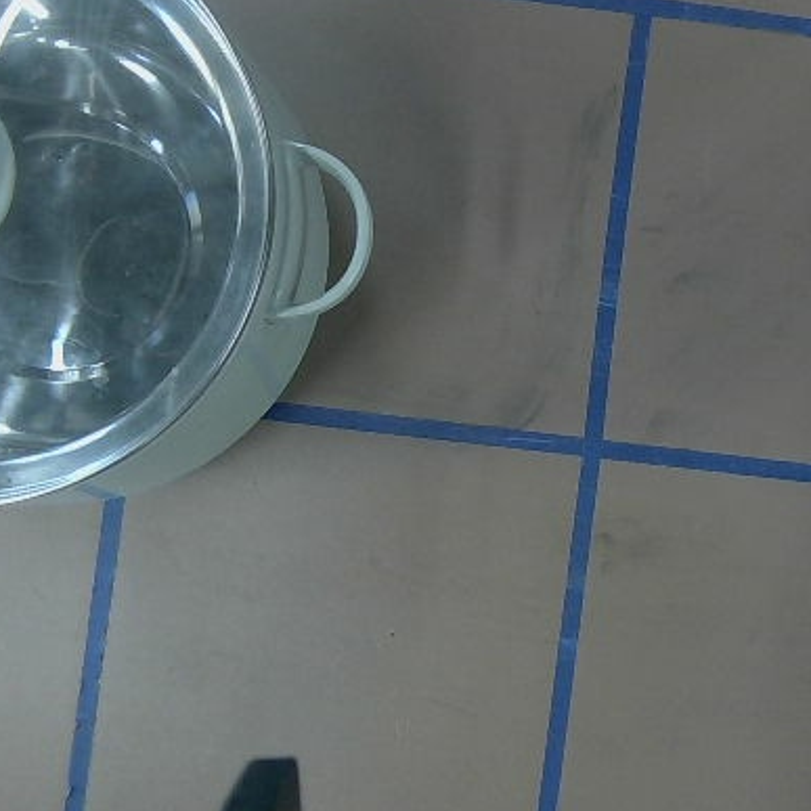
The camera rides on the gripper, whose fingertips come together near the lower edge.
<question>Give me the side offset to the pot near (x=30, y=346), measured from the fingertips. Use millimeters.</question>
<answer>left: 208 millimeters</answer>
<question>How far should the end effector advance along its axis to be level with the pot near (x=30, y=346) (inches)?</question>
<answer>9.3 inches</answer>
